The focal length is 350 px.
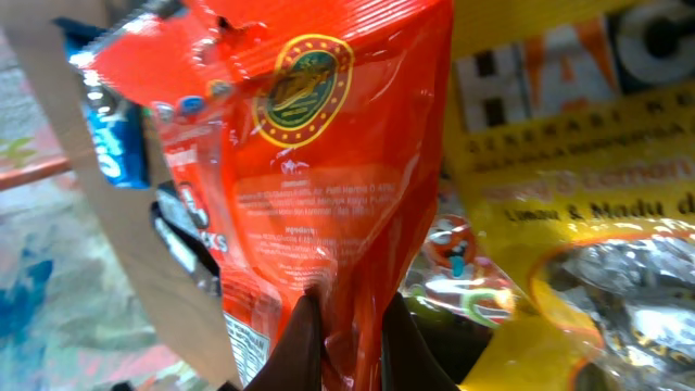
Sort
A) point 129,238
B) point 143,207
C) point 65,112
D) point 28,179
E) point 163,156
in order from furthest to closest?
point 28,179
point 129,238
point 65,112
point 143,207
point 163,156

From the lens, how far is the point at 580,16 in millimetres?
97

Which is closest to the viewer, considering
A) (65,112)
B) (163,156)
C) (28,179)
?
(163,156)

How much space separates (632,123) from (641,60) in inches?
0.65

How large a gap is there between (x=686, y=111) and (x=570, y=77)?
0.093ft

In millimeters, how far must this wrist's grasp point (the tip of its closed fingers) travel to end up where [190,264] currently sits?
323

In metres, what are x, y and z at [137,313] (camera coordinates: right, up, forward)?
(-0.603, -0.348, 1.019)

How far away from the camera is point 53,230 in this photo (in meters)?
0.89

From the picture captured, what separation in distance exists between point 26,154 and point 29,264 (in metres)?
0.27

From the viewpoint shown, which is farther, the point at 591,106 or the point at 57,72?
the point at 57,72

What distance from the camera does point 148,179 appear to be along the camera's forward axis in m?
0.39

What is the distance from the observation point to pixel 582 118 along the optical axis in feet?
0.33

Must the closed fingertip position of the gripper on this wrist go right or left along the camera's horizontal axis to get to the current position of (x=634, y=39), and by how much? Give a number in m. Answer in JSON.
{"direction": "right", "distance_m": 0.077}

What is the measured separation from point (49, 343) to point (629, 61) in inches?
48.01

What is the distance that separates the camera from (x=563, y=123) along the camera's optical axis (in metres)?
0.10

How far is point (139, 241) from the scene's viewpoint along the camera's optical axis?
0.55 m

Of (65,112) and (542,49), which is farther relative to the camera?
(65,112)

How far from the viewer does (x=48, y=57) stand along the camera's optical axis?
46.7cm

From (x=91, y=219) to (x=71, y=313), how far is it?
25.1 cm

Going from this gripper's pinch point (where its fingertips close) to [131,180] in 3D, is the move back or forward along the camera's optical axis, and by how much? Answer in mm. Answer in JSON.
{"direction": "forward", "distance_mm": 279}

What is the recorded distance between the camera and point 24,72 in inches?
23.10

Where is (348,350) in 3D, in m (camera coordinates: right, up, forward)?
(0.001, -0.034, 0.077)

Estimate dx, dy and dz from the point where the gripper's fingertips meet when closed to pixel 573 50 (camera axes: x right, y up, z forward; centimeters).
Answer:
(6.5, 7.5, 0.4)

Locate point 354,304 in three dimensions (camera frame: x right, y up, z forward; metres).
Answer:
(0.002, -0.025, 0.080)

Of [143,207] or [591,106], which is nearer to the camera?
[591,106]

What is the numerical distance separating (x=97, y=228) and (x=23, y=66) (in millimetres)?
493

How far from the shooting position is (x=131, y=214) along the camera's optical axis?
511 millimetres
